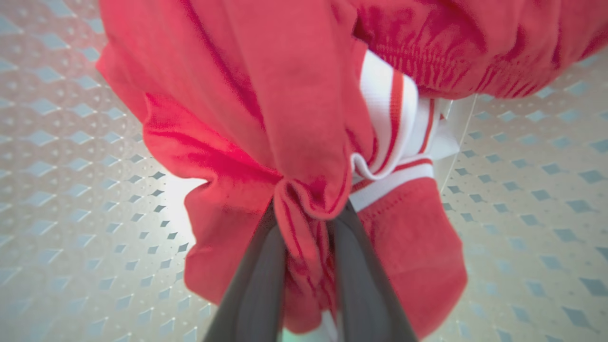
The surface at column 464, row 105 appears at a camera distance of 6.8 inches.
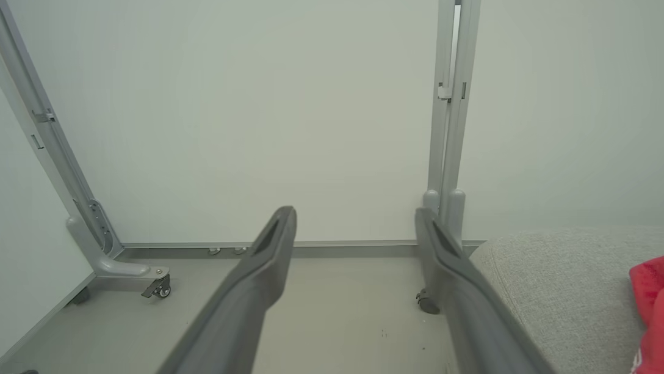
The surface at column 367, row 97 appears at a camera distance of 26.8 inches.
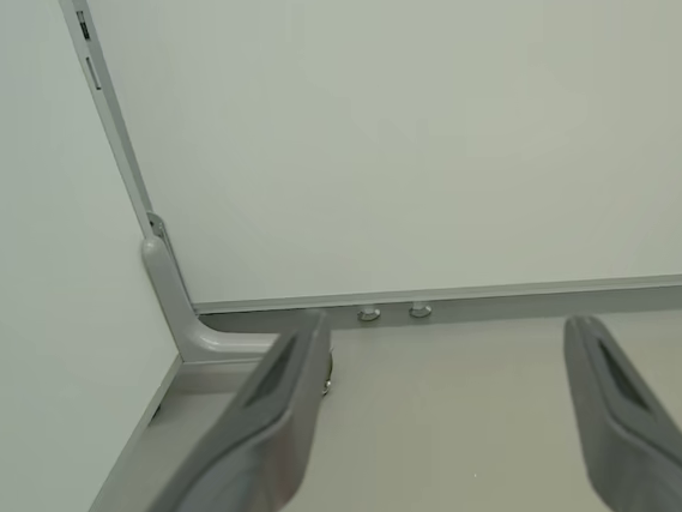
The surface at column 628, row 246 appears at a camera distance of 32.6 inches.
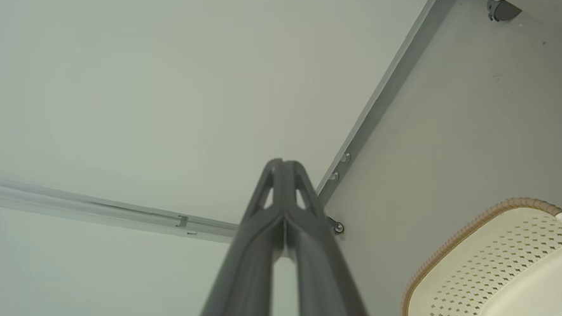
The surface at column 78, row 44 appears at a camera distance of 28.2 inches.
